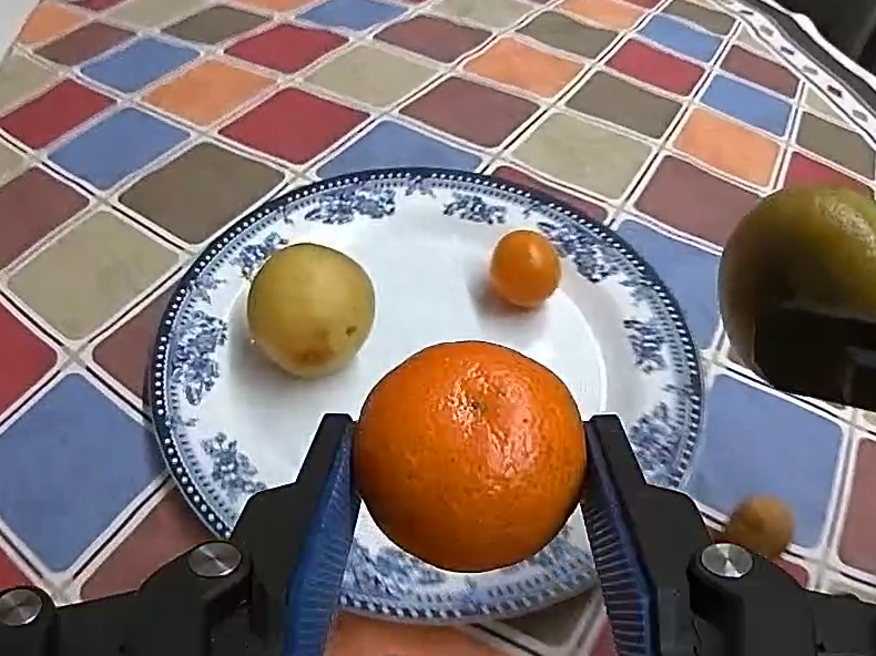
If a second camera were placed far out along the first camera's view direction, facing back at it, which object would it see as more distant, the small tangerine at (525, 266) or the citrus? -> the citrus
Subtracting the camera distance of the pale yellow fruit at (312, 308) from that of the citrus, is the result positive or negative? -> negative
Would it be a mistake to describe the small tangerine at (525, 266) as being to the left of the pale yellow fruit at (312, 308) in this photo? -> yes
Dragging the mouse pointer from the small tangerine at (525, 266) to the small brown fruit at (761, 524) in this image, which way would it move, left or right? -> right
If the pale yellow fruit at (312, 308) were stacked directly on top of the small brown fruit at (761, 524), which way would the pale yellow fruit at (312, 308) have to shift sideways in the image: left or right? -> right
